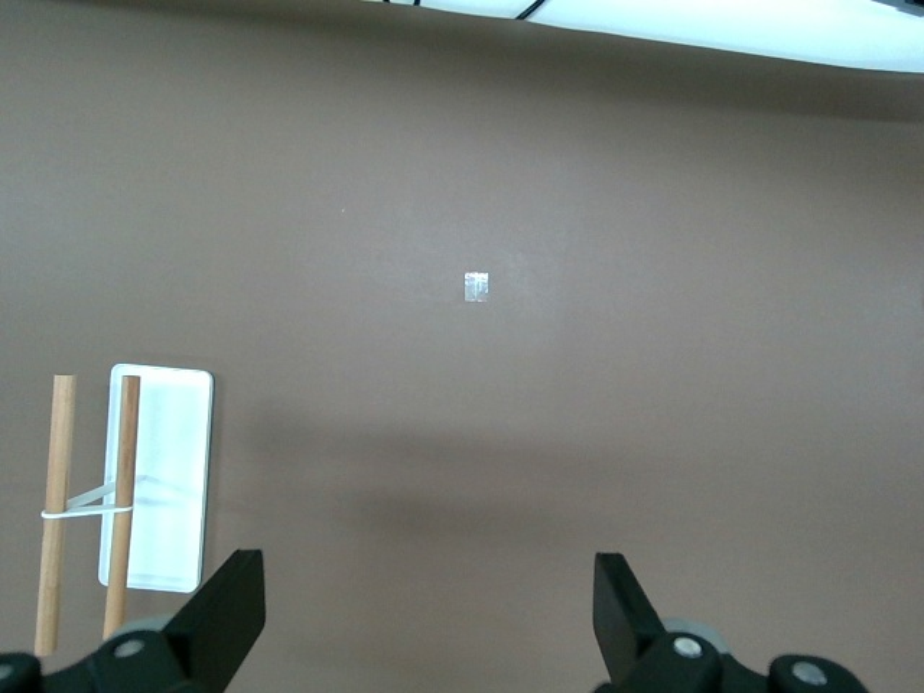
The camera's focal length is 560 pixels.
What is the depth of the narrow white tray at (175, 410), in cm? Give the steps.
Real size ~ 24.2 cm
Edge pixels: (149, 588), (162, 367)
Size in the image = sqrt((162 - 149)**2 + (588 - 367)**2) = 221 px
Distance = focal length * real size / size in the image = 560 * 24.2 / 221 = 61.3 cm
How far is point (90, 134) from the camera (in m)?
0.592
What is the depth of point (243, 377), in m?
0.602
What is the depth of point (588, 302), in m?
0.599
